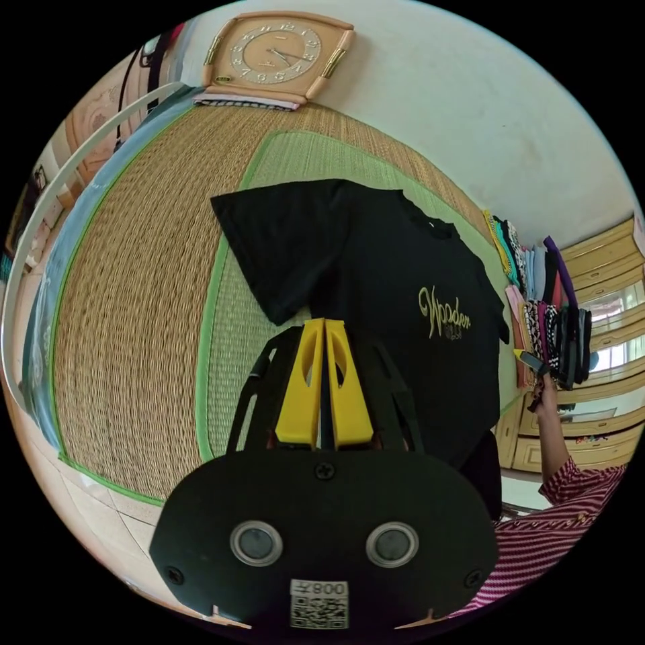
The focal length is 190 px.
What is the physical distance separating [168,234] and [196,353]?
0.163 metres

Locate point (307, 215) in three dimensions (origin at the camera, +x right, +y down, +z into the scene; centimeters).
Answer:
(-2.9, -17.0, 25.4)

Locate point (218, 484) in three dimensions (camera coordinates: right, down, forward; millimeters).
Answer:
(-33, 47, 40)

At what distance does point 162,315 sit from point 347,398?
0.217 metres

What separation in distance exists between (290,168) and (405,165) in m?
0.421

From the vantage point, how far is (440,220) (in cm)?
42.5

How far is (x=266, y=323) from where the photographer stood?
209 mm

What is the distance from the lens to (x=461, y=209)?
1.826ft

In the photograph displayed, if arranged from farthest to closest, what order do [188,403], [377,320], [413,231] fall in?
[413,231], [377,320], [188,403]

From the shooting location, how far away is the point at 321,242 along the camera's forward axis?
0.835 feet

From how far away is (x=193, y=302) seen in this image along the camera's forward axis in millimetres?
182

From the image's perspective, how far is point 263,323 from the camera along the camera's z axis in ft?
0.681

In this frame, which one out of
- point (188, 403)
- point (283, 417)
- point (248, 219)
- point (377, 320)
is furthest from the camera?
point (377, 320)

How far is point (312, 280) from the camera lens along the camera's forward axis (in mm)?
231

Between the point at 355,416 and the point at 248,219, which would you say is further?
the point at 248,219

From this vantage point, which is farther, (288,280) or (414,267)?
(414,267)

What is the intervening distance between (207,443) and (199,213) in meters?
0.286

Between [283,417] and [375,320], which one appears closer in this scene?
[283,417]

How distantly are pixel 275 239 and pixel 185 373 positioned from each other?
0.641ft

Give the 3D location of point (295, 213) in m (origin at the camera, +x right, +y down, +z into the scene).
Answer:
(-0.045, -0.169, 0.247)

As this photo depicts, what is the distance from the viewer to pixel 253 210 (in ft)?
0.731

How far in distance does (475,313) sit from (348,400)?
20.77 inches

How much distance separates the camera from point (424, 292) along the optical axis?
334 mm
